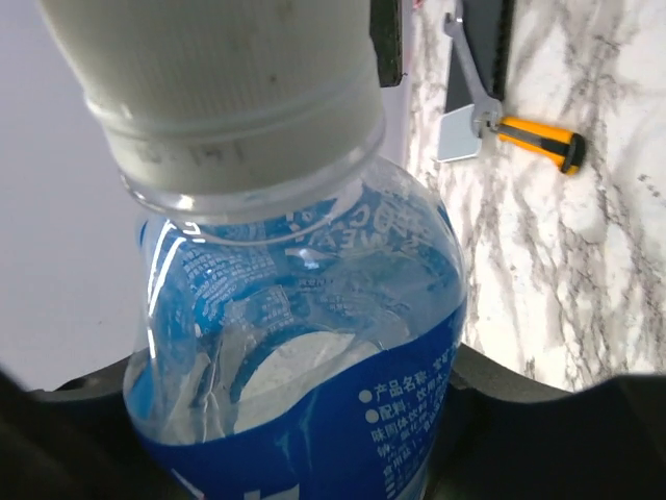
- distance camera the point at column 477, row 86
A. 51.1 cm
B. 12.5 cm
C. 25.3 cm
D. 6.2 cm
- A
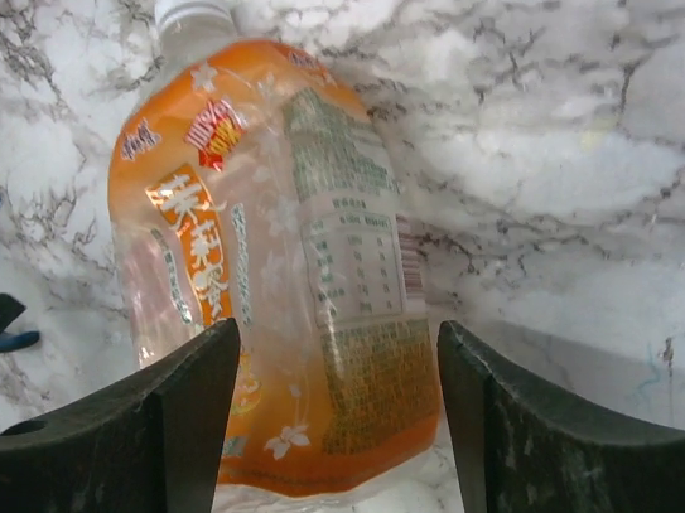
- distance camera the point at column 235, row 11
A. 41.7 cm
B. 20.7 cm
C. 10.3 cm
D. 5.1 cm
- B
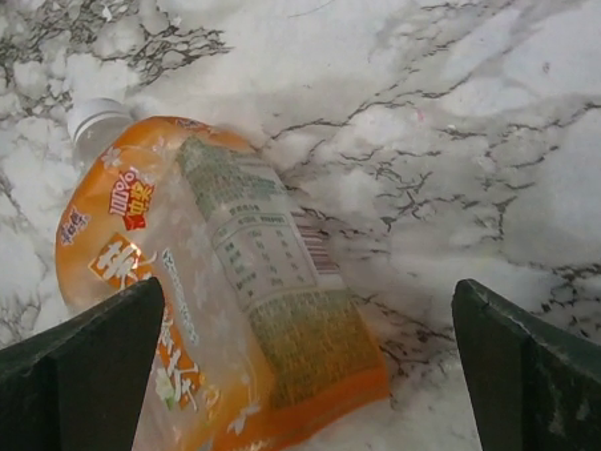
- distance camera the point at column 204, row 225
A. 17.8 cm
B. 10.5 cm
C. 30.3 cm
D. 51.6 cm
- A
